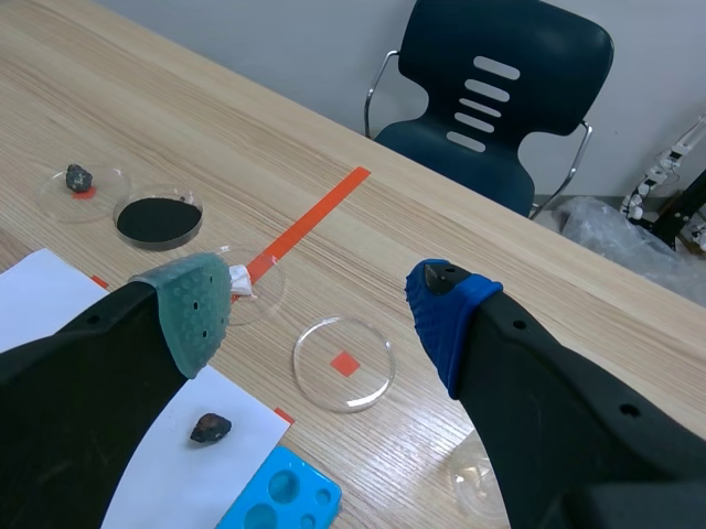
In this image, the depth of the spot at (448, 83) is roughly 1038 millimeters.
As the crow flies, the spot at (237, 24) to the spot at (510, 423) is 1158 millimeters.
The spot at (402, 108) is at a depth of 1232 millimeters.
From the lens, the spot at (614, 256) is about 1479 millimeters away.
